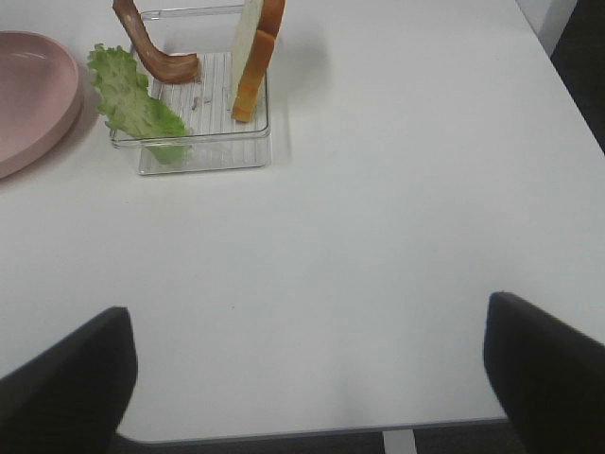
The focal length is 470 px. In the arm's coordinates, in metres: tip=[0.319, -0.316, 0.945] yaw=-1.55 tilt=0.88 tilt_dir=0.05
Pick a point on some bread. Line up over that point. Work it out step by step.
Bread: at (259, 24)
Going straight down, the gripper lands at: (304, 420)
Error right in the picture ~ -0.034 m
Error up in the picture ~ 0.282 m
Picture right, in the arm's axes = (cos(yaw), sin(yaw)) = (cos(-1.55), sin(-1.55)) = (0.021, -1.000)
Picture up, in the arm's axes = (-sin(yaw), cos(yaw)) = (1.000, 0.021)
Move = error right * picture right + error up * picture up = -0.034 * (0.021, -1.000) + 0.282 * (1.000, 0.021) = (0.281, 0.040) m
Target = tip + move = (0.319, -0.316) + (0.281, 0.040) = (0.600, -0.276) m
Length of the move = sqrt(0.281**2 + 0.040**2) = 0.284 m
Lined up before moving (within 0.02 m)? 0.284 >= 0.02, so no
